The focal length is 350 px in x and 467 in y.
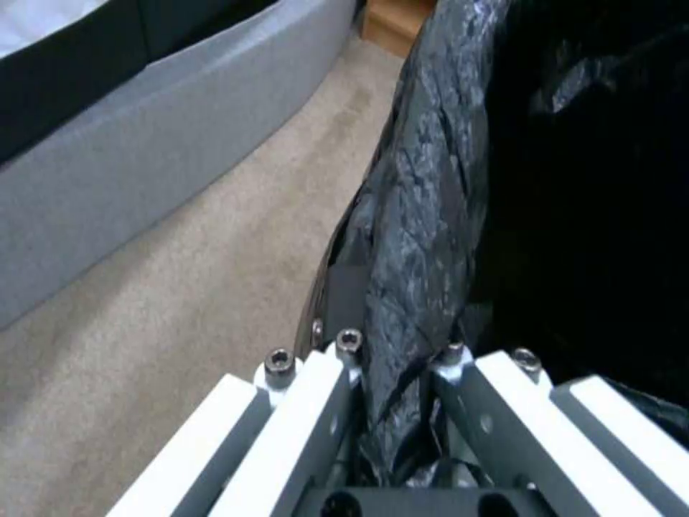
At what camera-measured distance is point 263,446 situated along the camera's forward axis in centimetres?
6.7

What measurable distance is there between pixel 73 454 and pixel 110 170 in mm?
269

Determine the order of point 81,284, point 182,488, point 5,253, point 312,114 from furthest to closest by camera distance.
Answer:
1. point 312,114
2. point 81,284
3. point 5,253
4. point 182,488

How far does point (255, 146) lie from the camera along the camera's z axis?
713 millimetres

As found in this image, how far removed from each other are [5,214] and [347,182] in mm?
519

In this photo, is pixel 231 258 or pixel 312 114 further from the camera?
pixel 312 114

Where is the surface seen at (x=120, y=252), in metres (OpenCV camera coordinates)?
(-0.351, -0.004, 0.543)

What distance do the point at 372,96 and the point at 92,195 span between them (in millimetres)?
650

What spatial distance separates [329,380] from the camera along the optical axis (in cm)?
8.3

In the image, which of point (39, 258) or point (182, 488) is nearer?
point (182, 488)

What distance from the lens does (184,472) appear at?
62 mm

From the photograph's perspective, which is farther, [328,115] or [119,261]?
[328,115]

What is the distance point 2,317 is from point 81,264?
0.095m

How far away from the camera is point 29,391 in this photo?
426 mm

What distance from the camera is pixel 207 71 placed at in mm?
534

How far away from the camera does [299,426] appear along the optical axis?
7.1 centimetres

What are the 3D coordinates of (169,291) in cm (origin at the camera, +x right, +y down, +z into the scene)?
(-26.7, 4.1, 52.9)

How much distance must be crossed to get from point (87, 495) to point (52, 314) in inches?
7.93

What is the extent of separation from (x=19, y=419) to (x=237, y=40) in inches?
19.34

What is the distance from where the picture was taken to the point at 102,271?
0.522 m

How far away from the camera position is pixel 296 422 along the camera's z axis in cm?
7.2

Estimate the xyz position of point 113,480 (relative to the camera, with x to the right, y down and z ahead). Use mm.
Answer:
(-268, 194, 400)

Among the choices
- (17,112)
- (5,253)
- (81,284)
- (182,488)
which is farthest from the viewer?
(81,284)
